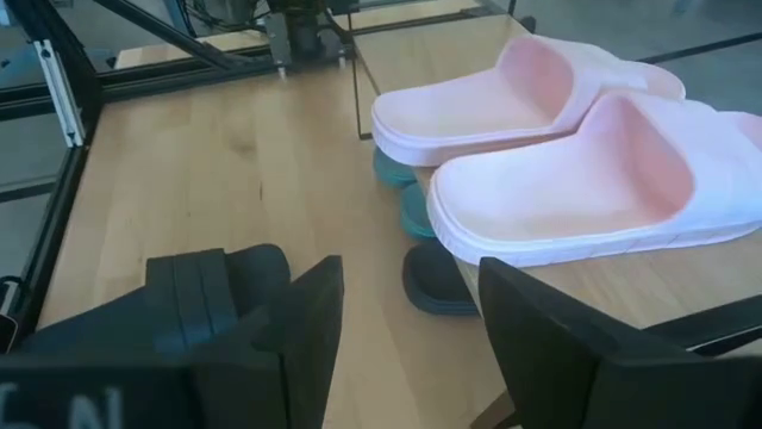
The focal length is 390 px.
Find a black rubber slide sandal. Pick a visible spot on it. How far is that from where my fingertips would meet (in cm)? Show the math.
Where the fingertips would meet: at (415, 278), depth: about 10.9 cm
Black rubber slide sandal: at (437, 292), depth: about 36.0 cm
Forward = object depth - fingertip depth = 36.0 - 10.9 = 25.1 cm
Right of the fingertips: about 4.5 cm
Down from the fingertips: about 5.6 cm
Total distance = sqrt(forward^2 + right^2 + down^2) = sqrt(25.1^2 + 4.5^2 + 5.6^2) = 26.1 cm
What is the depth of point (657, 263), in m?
0.225
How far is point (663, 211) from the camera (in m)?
0.222
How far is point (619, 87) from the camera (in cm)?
25.1
